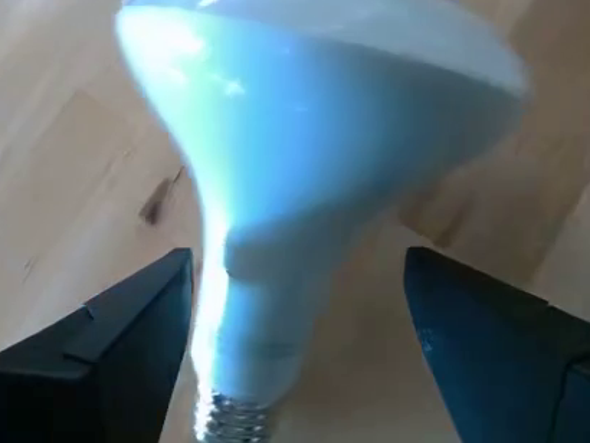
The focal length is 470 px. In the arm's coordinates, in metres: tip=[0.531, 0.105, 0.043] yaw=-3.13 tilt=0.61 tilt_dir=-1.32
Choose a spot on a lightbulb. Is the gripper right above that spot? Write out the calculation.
Lightbulb: pixel (305, 156)
Where the gripper would land: (306, 269)
Gap right in the image ≈ 0.003 m
Gap up in the image ≈ 0.017 m
Image right, in the arm's axes = (cos(yaw), sin(yaw)) = (cos(-3.13), sin(-3.13)) = (-1.000, -0.012)
Image up, in the arm's axes = (-sin(yaw), cos(yaw)) = (0.012, -1.000)
Move = gap right * image right + gap up * image up = 0.003 * (-1.000, -0.012) + 0.017 * (0.012, -1.000) = (-0.003, -0.017) m
Goal = tip + move = (0.531, 0.105) + (-0.003, -0.017) = (0.528, 0.088) m
Distance to move = sqrt((-0.003)^2 + (-0.017)^2) = 0.017 m
Lined up (within 0.02 m)? 0.017 < 0.02, so yes
